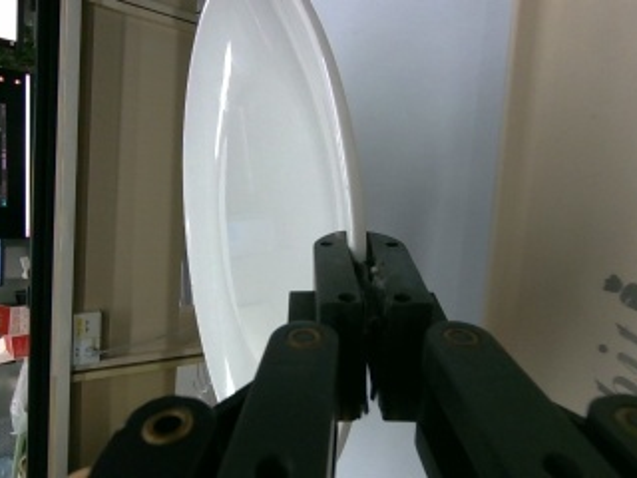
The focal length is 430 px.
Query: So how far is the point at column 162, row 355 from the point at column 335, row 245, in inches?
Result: Roughly 63.3 in.
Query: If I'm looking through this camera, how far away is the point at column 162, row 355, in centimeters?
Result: Roughly 156.1 cm.
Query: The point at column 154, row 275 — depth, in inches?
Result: Roughly 59.6 in.
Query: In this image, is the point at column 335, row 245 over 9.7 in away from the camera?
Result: No.
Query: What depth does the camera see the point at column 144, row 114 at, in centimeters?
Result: Roughly 142.2 cm.
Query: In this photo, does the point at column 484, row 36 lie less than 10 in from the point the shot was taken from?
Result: Yes.
